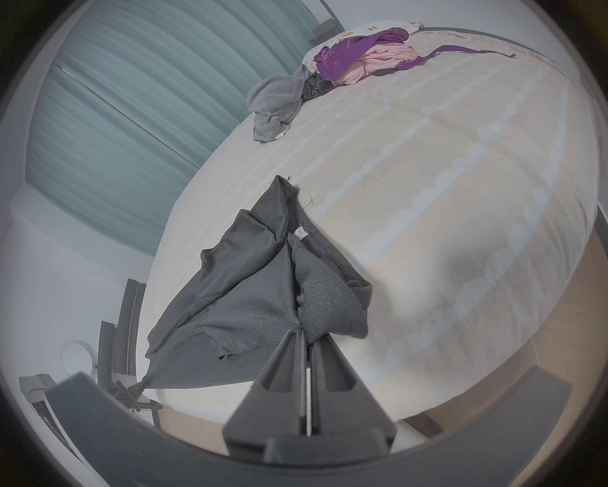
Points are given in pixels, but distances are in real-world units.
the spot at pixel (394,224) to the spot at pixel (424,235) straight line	27 millimeters.
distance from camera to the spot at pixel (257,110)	328 millimeters.
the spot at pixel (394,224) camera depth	127 millimeters.
